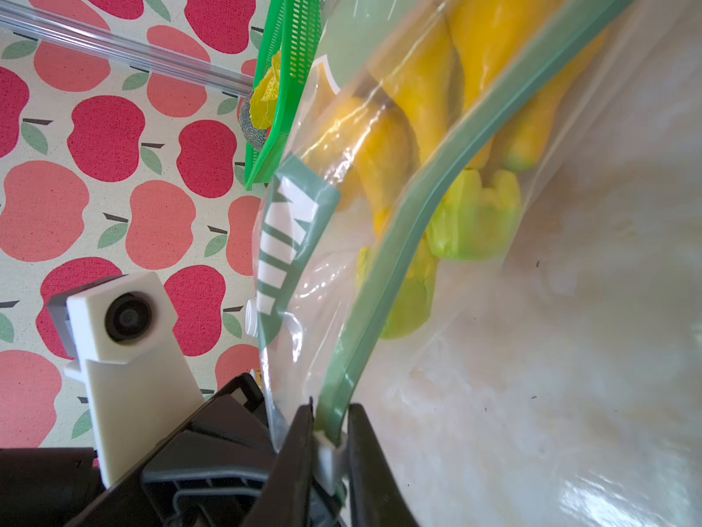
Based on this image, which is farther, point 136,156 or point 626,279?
point 136,156

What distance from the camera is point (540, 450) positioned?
0.16 meters

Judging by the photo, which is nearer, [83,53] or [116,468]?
[116,468]

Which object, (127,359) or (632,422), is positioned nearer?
(127,359)

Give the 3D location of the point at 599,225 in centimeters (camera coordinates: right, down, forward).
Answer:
(11.1, -1.6, 14.4)

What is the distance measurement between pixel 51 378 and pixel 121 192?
0.35 metres

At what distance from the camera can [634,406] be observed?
0.428ft

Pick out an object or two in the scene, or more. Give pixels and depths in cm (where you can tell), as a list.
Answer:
- small white plastic slider [327,456]: 8.2 cm
- green zip strip [418,206]

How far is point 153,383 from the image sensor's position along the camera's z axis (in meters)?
0.12

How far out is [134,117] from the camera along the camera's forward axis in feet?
2.01

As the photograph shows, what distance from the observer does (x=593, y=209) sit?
14.6 cm

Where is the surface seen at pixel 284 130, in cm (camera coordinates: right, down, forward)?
(-9.3, -17.3, 39.8)

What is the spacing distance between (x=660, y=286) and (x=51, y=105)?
900mm

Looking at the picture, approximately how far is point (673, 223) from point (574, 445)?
97 millimetres

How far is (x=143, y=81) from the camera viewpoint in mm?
631

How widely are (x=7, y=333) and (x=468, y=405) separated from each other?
726 millimetres

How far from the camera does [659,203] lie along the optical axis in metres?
0.13

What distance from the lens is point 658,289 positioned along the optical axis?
126 mm
